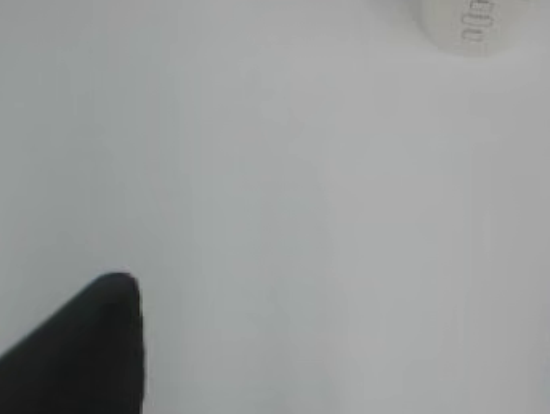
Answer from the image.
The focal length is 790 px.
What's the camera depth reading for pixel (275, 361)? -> Roughly 36.8 centimeters from the viewpoint.
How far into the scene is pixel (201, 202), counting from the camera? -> 41.3 centimeters.
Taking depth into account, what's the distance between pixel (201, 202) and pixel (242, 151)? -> That's roughly 3.8 centimeters.
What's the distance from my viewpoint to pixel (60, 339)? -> The depth is 9.9 centimeters.
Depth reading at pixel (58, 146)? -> That's 43.4 centimeters.
